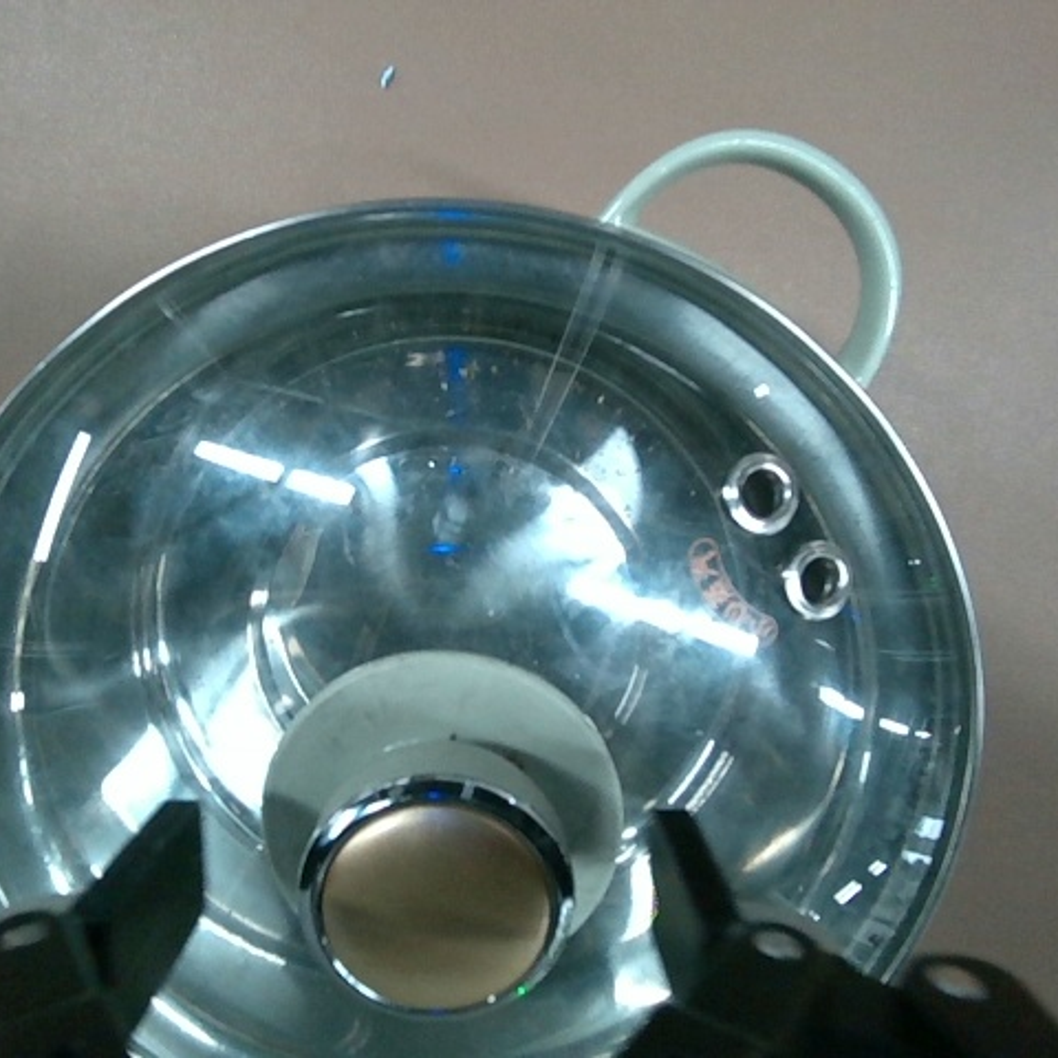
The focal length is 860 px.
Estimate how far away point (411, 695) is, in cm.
14.9
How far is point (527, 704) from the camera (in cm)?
15.1
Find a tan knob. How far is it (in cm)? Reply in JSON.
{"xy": [441, 893], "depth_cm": 13.4}
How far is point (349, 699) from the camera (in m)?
0.150
